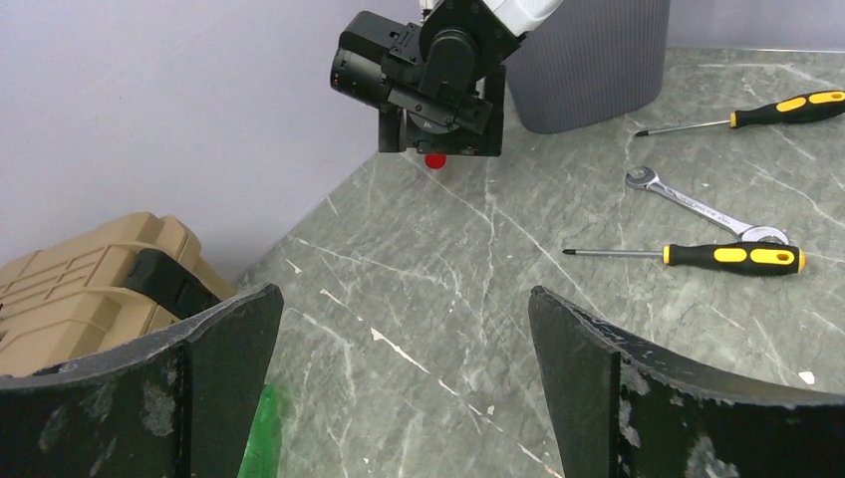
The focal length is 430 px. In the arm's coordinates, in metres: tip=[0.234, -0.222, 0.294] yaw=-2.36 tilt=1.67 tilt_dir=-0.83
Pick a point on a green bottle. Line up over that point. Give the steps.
Green bottle: pixel (256, 455)
Going straight down, the gripper lands: below the picture
Offset right in the picture ≈ -0.261 m
Offset up in the picture ≈ 0.053 m
Picture right, in the arm's axes = (cos(yaw), sin(yaw)) = (cos(-2.36), sin(-2.36)) = (-0.710, -0.704)
Picture up, in the arm's axes = (-sin(yaw), cos(yaw)) = (0.704, -0.710)
Move = offset right × picture right + offset up × picture up = -0.261 × (-0.710, -0.704) + 0.053 × (0.704, -0.710) = (0.223, 0.146) m
Target = tip + move = (0.234, -0.222) + (0.223, 0.146) = (0.457, -0.076) m
Length of the move = √(0.223² + 0.146²) = 0.267 m
Lined up to begin with (within 0.02 m)? 0.267 ≥ 0.02, so no
